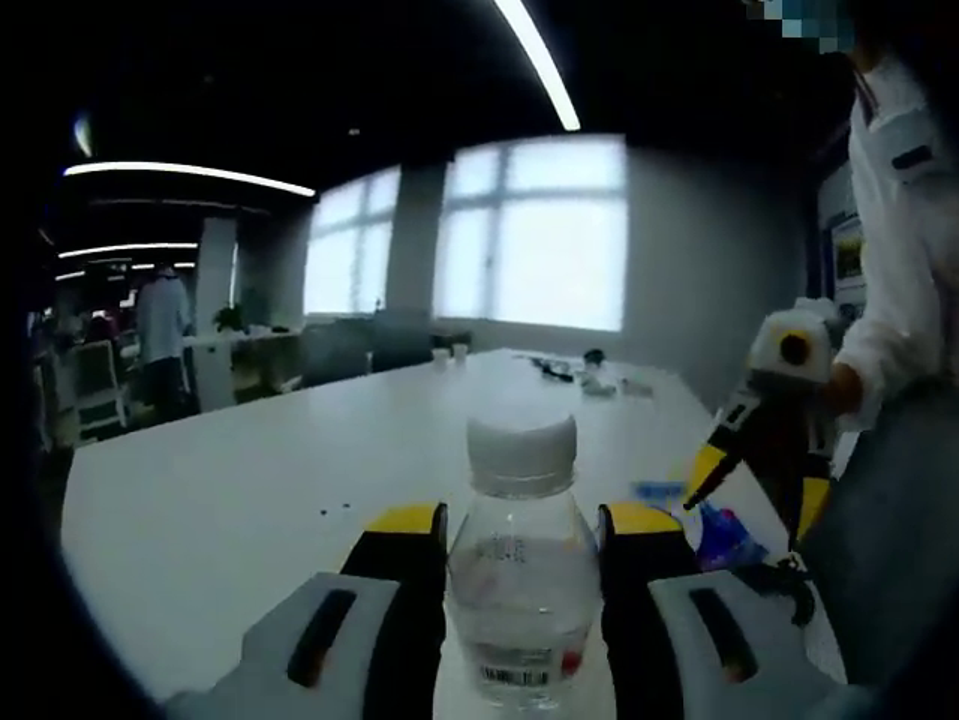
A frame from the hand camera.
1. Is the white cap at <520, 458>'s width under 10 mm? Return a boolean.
False
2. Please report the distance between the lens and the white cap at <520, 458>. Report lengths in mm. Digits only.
83
